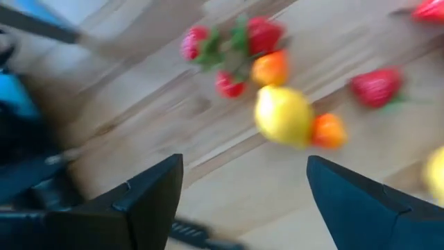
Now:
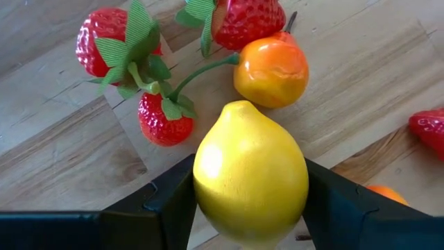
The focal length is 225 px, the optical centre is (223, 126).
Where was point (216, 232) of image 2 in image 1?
[246, 138]
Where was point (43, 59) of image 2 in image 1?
[160, 50]
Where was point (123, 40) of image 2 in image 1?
[206, 43]
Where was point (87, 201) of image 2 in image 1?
[183, 121]
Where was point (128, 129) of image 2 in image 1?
[202, 85]
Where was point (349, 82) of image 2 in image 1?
[320, 59]
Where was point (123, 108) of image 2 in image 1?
[200, 75]
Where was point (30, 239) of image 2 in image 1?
on the gripper
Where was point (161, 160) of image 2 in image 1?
[219, 100]
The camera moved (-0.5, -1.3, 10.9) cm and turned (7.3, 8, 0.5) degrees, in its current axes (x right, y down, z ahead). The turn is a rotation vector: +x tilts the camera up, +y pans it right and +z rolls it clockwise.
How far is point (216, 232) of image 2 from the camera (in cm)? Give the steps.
Match in image 1: (246, 138)
Lens distortion: small
Corrected for the turn = (246, 138) rotated by (-7.3, -8, -0.5) degrees = (215, 167)
Shift in y = 167 − 232 = -65 px
Pixels from centre = 167 − 126 = 41 px
Depth = (focal length × move down − pixels from centre × move ahead) / shift = (225 × (-1.3) − 41 × 10.9) / (-65) = (-292.5 − 446.9) / (-65) = -739.4 / (-65) = 11.4 cm
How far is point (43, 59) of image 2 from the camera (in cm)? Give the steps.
Match in image 1: (160, 50)
Lens distortion: small
Corrected for the turn = (160, 50) rotated by (-7.3, -8, -0.5) degrees = (127, 79)
Shift in x = 127 − 43 = 84 px
Pixels from centre = 127 − 223 = -96 px
Depth = (focal length × move right − pixels from centre × move ahead) / shift = (225 × (-0.5) − (-96) × 10.9) / 84 = (-112.5 − (-1046.4)) / 84 = 933.9 / 84 = 11.1 cm
